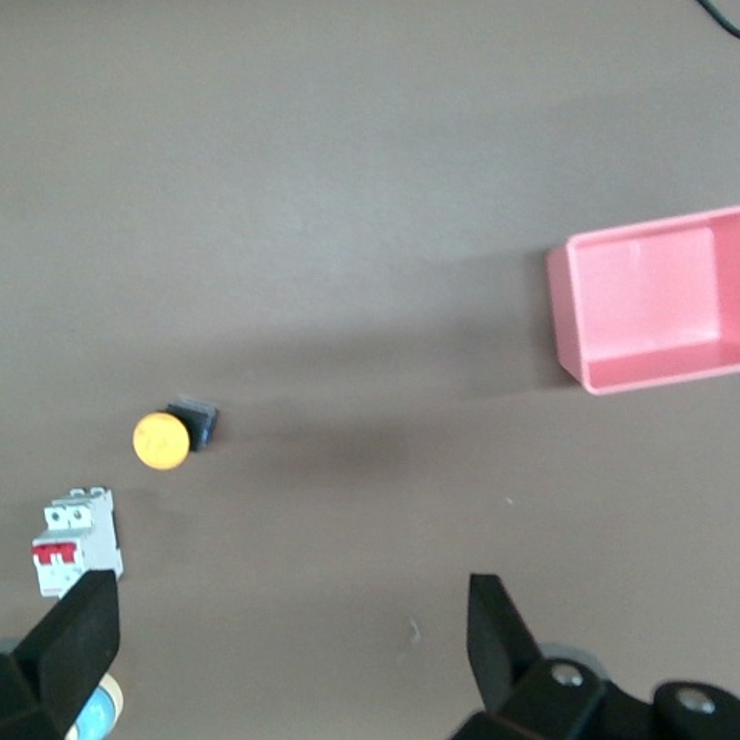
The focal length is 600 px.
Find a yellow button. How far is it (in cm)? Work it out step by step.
Position in the image: (161, 443)
Edges: (161, 412), (161, 469)
Size in the image = 469 − 412 = 57 px
Real size ≈ 3.9 cm
Depth = focal length × real size / size in the image = 600 × 3.9 / 57 = 41.1 cm
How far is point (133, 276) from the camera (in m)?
0.468
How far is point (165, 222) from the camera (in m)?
0.461
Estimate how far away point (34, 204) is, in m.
0.461
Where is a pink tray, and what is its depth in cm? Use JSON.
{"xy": [679, 299], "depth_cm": 46.6}
